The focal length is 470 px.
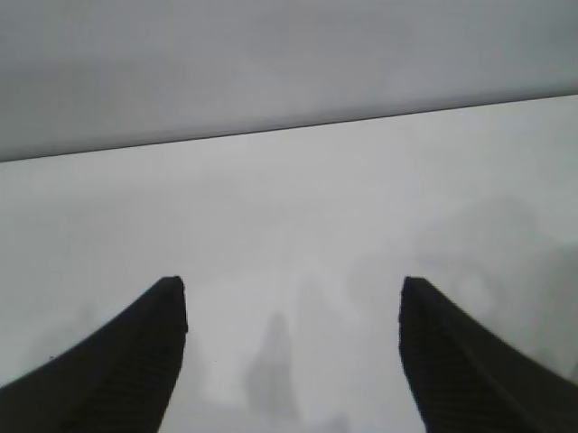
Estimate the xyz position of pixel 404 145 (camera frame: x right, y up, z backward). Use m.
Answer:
(0.077, 0.041, -0.328)

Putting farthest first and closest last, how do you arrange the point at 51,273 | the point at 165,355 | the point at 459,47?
the point at 459,47, the point at 51,273, the point at 165,355

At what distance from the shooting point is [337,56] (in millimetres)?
282

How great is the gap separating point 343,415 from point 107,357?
194 millimetres

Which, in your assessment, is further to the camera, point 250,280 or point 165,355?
point 250,280

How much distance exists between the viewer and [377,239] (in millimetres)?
293

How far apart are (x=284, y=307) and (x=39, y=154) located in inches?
6.80

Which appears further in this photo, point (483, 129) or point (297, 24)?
point (483, 129)

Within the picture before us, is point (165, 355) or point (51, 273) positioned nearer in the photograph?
point (165, 355)

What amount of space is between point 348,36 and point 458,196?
131 mm

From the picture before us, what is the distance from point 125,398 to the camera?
0.271ft

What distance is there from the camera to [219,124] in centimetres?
30.7

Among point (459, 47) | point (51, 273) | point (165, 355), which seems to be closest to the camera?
point (165, 355)

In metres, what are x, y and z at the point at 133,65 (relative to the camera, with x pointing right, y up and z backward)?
(-0.085, 0.073, -0.247)

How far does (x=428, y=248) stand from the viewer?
0.30m

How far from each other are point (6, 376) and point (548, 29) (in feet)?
1.23

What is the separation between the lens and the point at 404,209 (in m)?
0.31

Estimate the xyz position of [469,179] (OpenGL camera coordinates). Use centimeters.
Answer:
(12.1, 1.8, -32.6)

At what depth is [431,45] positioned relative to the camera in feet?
0.97

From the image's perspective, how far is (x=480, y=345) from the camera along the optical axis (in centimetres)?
8.8

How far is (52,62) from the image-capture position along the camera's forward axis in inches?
9.15

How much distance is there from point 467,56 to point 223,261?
21.1 cm

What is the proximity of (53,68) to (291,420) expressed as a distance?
0.21 meters
